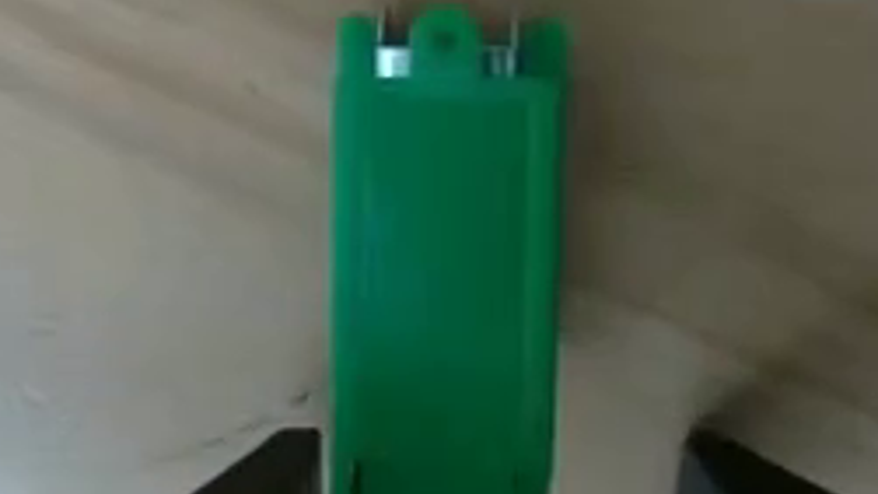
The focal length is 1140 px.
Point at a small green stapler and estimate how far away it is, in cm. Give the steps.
Location: (445, 250)
Opposite edges: (330, 270), (557, 277)
Span in the image = √((557 − 330)² + (277 − 270)²) = 227 px
Physical span ≈ 1.7 cm
Depth = focal length × physical span / span in the image = 1140 × 1.7 / 227 = 8.5 cm
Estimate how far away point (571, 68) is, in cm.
9.0
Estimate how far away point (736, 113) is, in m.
0.091
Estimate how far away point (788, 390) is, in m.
0.102
